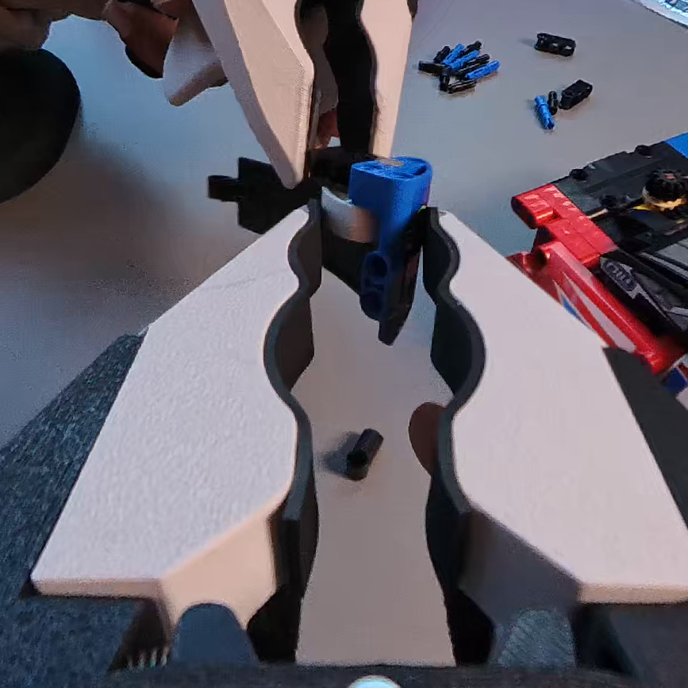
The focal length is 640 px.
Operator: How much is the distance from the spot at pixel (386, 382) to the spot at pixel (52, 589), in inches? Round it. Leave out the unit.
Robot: 7
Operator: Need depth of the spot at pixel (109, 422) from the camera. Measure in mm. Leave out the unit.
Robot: 84
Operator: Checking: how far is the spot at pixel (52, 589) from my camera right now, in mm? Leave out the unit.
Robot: 68
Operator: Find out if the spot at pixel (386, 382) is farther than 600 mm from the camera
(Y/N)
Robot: N
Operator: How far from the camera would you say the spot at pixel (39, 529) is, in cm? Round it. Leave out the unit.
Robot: 7
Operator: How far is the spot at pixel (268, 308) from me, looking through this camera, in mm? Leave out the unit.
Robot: 102
